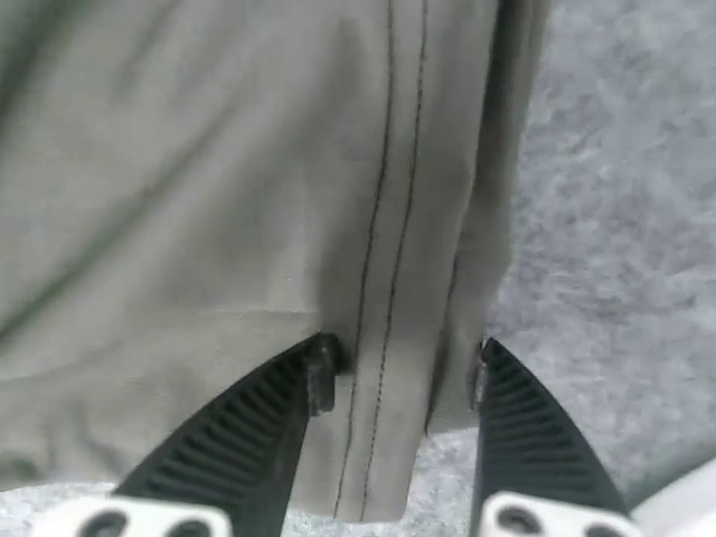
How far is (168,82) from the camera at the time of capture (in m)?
0.10

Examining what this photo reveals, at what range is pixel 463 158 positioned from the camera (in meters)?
0.10

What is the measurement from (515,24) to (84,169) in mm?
94

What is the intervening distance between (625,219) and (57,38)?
125 millimetres

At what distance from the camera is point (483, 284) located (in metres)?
0.12

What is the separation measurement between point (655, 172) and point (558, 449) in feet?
0.21

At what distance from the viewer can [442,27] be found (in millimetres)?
93

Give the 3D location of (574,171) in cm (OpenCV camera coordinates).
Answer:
(4.5, -2.1, 11.0)

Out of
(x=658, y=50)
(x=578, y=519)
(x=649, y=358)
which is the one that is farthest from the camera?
(x=649, y=358)

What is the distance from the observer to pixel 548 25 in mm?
97

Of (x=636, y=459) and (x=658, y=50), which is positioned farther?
(x=636, y=459)

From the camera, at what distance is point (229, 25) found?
0.10 meters

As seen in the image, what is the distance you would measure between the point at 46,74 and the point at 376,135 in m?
0.07

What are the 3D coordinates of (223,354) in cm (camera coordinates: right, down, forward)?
(-3.7, 2.2, 12.8)

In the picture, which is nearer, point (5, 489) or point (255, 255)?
point (255, 255)

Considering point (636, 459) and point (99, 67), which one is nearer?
point (99, 67)

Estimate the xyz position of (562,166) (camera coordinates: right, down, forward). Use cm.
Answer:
(4.2, -2.2, 10.9)

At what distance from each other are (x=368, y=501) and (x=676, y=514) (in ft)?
0.28

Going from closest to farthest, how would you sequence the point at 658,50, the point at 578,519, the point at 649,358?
the point at 578,519
the point at 658,50
the point at 649,358

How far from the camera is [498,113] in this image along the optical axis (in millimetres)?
99

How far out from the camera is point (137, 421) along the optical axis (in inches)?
5.34

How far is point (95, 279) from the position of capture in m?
0.12
